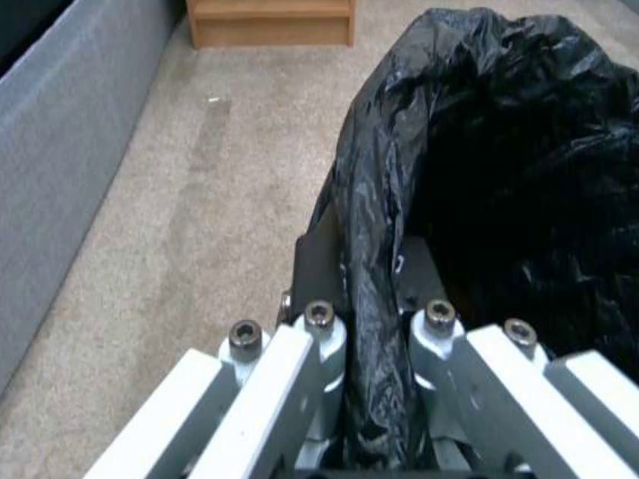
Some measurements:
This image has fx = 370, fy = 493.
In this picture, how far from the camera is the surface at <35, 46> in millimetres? 494 mm
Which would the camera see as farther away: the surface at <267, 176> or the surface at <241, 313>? The surface at <267, 176>
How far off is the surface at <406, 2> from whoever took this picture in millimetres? 1062 mm
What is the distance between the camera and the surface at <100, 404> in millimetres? 417 mm
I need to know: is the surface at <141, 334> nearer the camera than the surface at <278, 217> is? Yes
